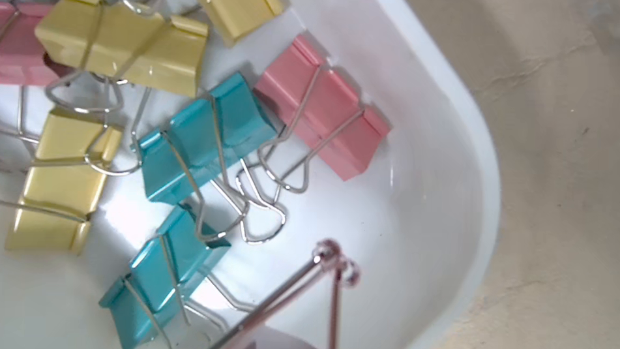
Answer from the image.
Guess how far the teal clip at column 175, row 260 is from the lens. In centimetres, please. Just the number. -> 18
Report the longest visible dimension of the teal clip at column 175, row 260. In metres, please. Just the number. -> 0.05
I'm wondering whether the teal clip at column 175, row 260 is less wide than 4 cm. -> Yes.
